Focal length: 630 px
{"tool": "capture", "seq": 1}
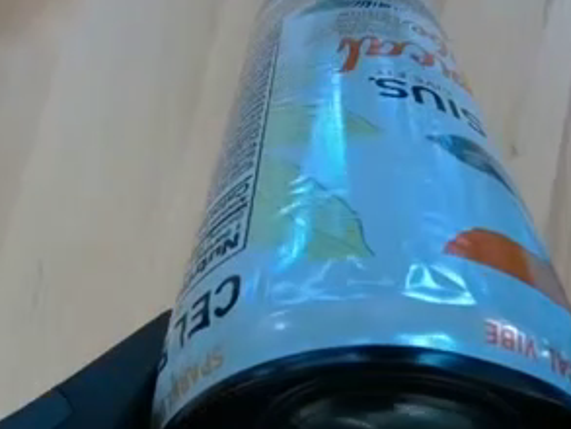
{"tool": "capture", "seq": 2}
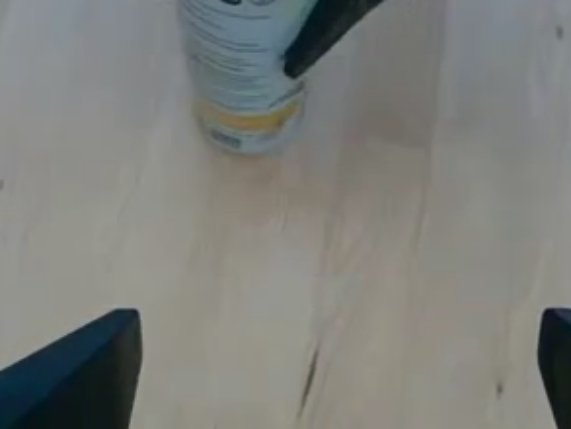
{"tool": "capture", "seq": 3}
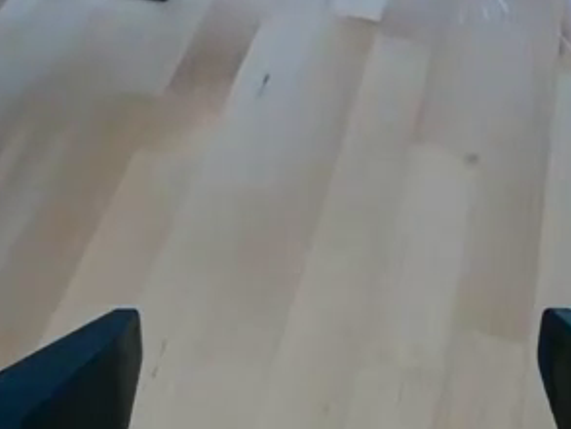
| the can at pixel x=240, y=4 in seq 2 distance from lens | 0.205 m. |
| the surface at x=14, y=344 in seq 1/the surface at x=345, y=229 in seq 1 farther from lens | The surface at x=14, y=344 in seq 1. |
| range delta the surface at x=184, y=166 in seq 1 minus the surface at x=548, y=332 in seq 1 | 0.329 m. |
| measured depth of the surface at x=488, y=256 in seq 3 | 0.401 m. |
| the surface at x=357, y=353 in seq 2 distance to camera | 0.293 m. |
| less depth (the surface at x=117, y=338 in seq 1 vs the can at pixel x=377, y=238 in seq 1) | The can at pixel x=377, y=238 in seq 1. |
